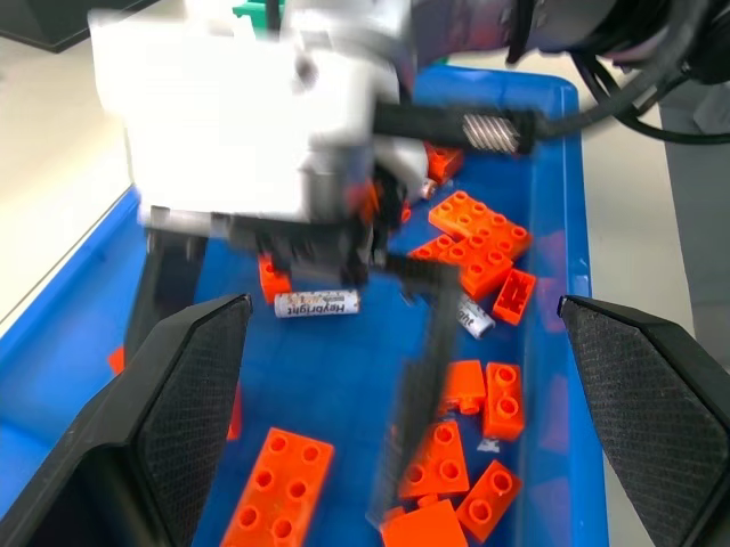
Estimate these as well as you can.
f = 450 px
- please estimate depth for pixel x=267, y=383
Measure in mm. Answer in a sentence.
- The camera depth at pixel x=267, y=383 is 220 mm.
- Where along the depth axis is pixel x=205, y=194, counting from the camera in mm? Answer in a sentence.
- Pixel x=205, y=194 has a depth from the camera of 83 mm.
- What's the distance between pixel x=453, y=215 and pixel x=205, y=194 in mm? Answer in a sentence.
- The distance from pixel x=453, y=215 to pixel x=205, y=194 is 210 mm.
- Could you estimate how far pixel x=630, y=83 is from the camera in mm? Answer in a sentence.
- The camera depth at pixel x=630, y=83 is 85 mm.
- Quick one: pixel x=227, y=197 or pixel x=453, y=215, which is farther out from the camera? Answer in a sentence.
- Checking pixel x=453, y=215 against pixel x=227, y=197, the farther from the camera turns out to be pixel x=453, y=215.
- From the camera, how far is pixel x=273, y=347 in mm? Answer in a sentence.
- Seen from the camera, pixel x=273, y=347 lies at a depth of 233 mm.
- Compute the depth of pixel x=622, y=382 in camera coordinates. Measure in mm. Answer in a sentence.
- The distance between the lens and pixel x=622, y=382 is 77 mm.
